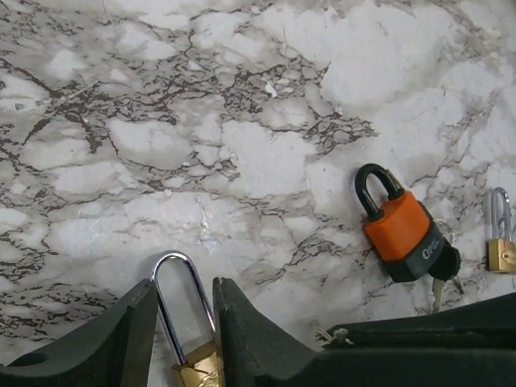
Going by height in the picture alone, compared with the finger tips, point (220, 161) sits higher.
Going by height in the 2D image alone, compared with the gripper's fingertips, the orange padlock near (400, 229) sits higher.
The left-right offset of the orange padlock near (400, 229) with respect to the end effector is 126mm right.
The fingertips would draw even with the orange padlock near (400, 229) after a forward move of 70mm.
